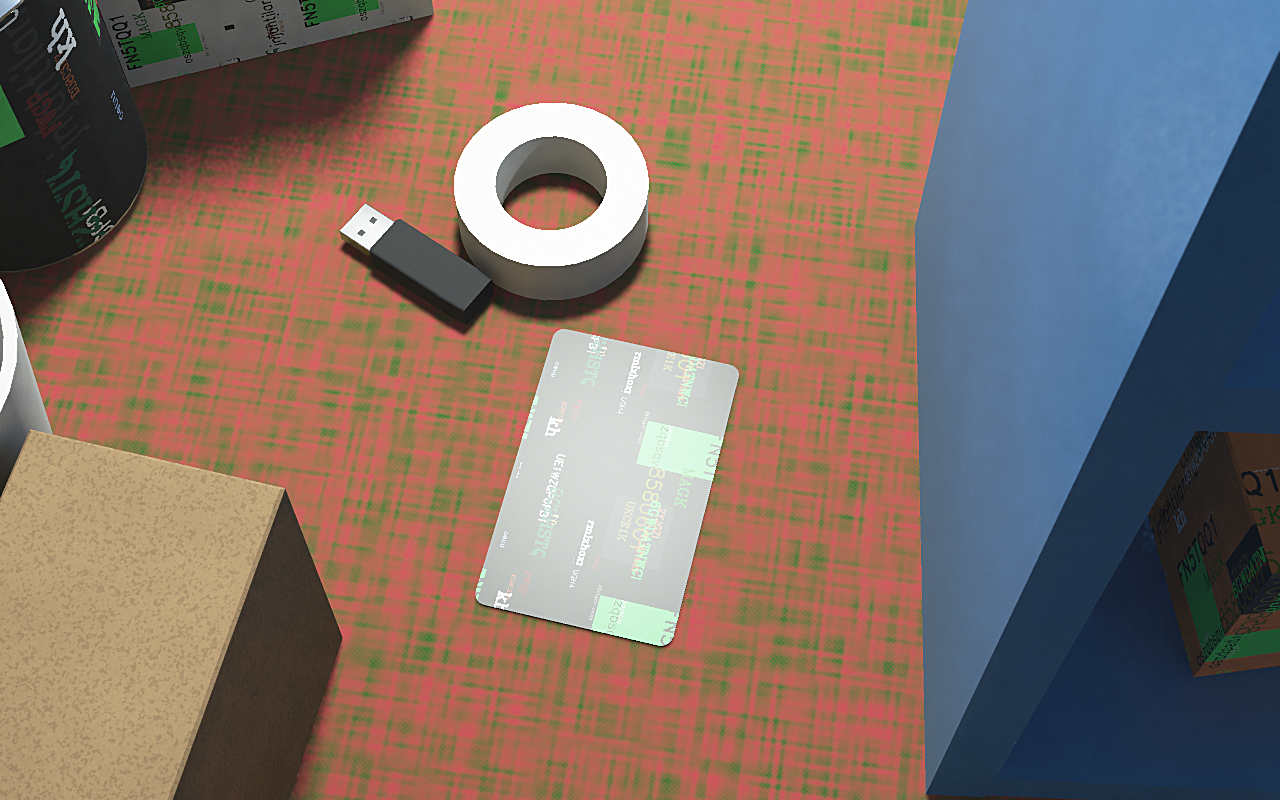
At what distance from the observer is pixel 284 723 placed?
477 mm

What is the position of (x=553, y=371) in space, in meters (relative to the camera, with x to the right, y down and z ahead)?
(-0.024, -0.008, 0.554)

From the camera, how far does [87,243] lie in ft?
1.858

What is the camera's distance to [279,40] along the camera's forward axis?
1.966 feet

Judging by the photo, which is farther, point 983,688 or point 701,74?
point 701,74

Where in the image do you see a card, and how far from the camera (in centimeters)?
(609, 488), 53.7 centimeters

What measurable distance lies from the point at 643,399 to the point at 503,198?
78 millimetres

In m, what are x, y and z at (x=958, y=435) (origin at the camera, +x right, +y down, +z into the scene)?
(0.076, 0.008, 0.468)

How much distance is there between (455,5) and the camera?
0.613 metres

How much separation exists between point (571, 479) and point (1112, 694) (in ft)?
0.504

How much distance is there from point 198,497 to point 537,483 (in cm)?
12.7

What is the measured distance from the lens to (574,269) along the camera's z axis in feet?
1.809

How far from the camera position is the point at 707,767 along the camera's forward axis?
50.3 centimetres

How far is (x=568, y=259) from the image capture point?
549 millimetres

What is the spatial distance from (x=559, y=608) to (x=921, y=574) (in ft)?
0.319

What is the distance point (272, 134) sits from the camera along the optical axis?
591mm

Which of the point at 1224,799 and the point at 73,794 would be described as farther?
the point at 1224,799

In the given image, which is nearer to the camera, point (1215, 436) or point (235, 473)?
point (1215, 436)
